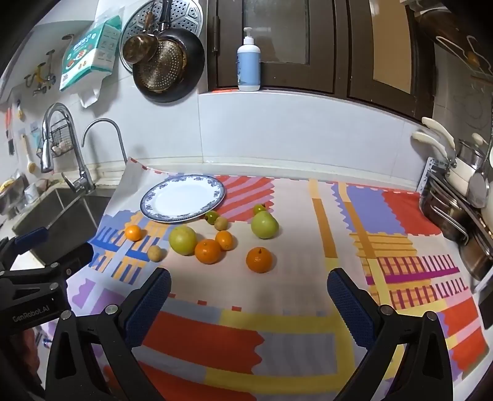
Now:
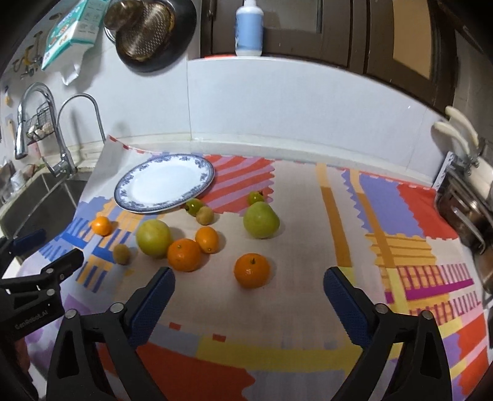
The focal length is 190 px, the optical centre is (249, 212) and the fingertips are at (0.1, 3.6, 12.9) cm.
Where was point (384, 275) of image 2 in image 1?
[365, 264]
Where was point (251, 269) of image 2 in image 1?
[259, 257]
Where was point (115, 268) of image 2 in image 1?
[148, 264]
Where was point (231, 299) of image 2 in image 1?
[244, 281]
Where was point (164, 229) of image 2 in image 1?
[192, 232]
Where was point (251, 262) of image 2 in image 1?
[258, 252]
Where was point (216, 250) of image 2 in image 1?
[231, 247]
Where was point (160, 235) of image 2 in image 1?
[189, 237]
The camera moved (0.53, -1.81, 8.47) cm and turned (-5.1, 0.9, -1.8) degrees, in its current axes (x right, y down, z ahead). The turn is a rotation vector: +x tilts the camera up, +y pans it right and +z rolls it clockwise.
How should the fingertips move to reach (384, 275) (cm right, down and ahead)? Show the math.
Match in image 1: (365, 264)
Lens distortion: too large to triangulate
Depth by eye: about 21.6 cm
Right of the camera: about 19.8 cm
Down from the camera: about 9.2 cm
From the fingertips = (right, down, depth) - fingertips = (19.8, 9.2, 21.6) - (0.1, 3.6, 12.9) = (19.7, 5.6, 8.7) cm
Between the fingers? no
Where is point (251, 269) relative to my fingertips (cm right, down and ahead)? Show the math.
Match in image 1: (259, 257)
Lens distortion: small
With the camera's turn undone = (259, 257) rotated by (5.1, -0.9, 1.8) degrees = (255, 240)
Disparity in y = 240 - 269 = -29 px
Pixels from centre = 240 - 212 = 28 px
Depth = (focal length * move down - pixels from centre * move ahead) / disparity = (190 * (-1.81) - 28 * 8.47) / (-29) = (-343.9 - 237.16) / (-29) = -581.06 / (-29) = 20.0 cm
Right of the camera: about 0.2 cm
Down from the camera: about 6.2 cm
From the fingertips = (right, down, depth) - fingertips = (0.2, 6.2, 20.0) - (0.1, 3.6, 12.9) = (0.1, 2.6, 7.1) cm
Between the fingers? no
